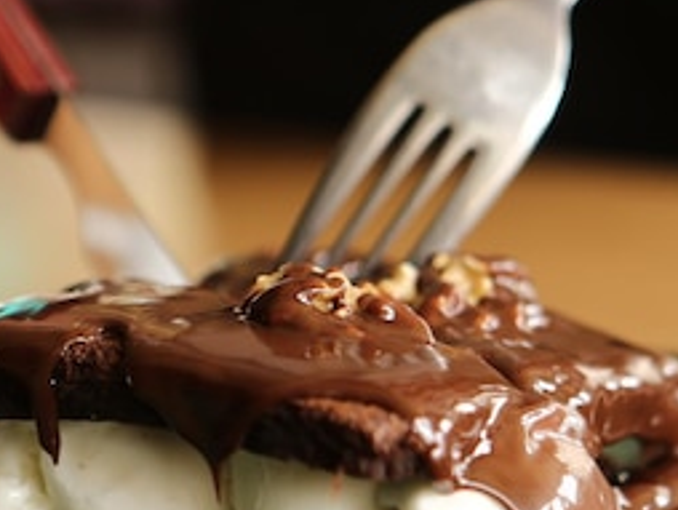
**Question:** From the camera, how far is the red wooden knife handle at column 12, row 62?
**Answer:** 456 mm

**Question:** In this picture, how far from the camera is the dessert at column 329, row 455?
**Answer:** 330 mm

